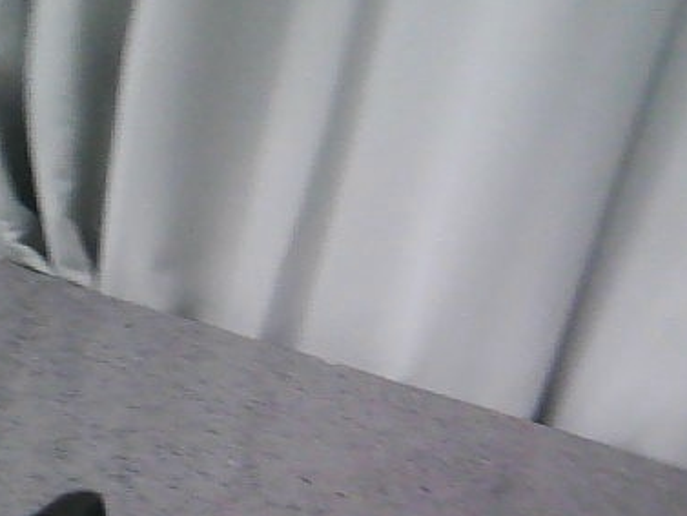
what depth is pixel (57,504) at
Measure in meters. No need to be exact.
Roughly 0.11m from the viewpoint.
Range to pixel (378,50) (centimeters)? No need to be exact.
Close to 52cm.
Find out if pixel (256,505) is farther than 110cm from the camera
no
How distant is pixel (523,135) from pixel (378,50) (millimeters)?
My estimate is 103mm.
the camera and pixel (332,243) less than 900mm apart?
yes
